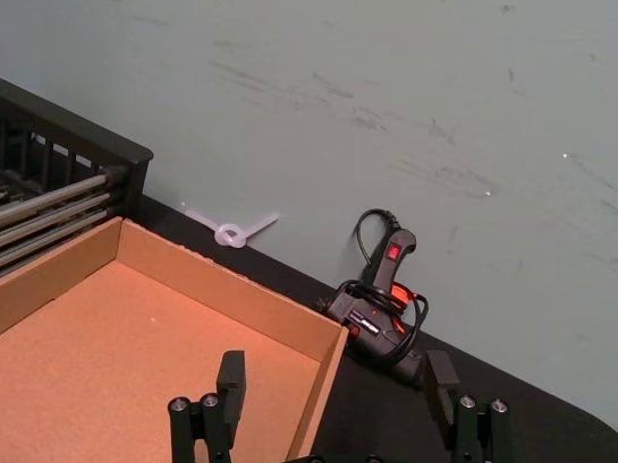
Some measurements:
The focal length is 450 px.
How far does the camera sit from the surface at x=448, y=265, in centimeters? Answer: The estimated depth of the surface at x=448, y=265 from the camera is 40.9 centimeters.
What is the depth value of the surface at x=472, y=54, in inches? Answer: The surface at x=472, y=54 has a depth from the camera of 13.4 inches.
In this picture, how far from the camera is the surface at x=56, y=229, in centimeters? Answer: In this image, the depth of the surface at x=56, y=229 is roughly 30.3 centimeters.
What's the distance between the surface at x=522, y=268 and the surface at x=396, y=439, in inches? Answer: Straight-line distance, the surface at x=522, y=268 to the surface at x=396, y=439: 7.4 inches.
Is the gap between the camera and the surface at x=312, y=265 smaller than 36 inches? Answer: yes
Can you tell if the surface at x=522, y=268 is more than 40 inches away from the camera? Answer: no
